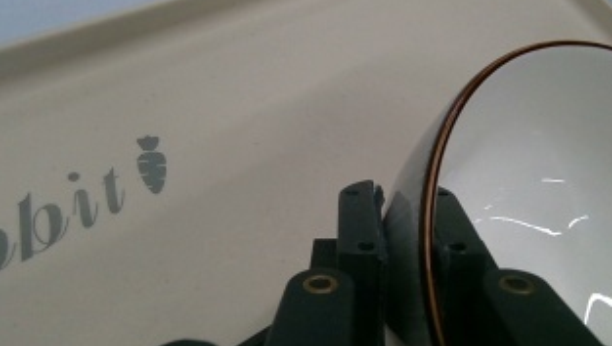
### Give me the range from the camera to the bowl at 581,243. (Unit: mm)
Roughly 122mm from the viewpoint.

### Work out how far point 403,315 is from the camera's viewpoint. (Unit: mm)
Approximately 72mm.

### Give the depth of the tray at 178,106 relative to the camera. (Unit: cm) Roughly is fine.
The tray at 178,106 sits about 15cm away.

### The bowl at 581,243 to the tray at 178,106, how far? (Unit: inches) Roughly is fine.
Around 5in.

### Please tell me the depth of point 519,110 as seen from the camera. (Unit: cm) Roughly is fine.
Looks like 10cm.

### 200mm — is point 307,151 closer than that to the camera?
yes

